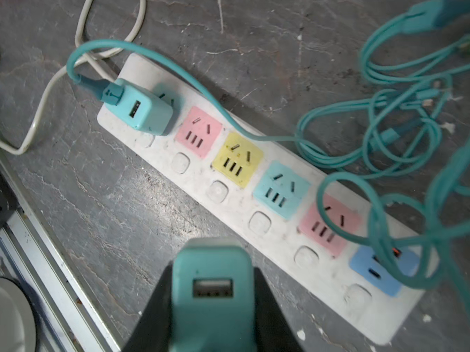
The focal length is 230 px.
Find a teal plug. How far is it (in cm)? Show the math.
Pixel: (212, 272)
Endpoints: (171, 295), (254, 295)
Span in pixels = 254 - 171 = 83 px
Actual span ≈ 2.5 cm
Depth = focal length · actual span / span in pixels = 230 · 2.5 / 83 = 6.9 cm
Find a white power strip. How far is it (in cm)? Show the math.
Pixel: (374, 311)
Endpoints: (233, 230), (294, 154)
Span in pixels = √((294 - 233)² + (230 - 154)²) = 97 px
Actual span ≈ 7.7 cm
Depth = focal length · actual span / span in pixels = 230 · 7.7 / 97 = 18.3 cm
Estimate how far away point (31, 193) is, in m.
0.292
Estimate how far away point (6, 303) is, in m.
0.260
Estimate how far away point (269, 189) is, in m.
0.191
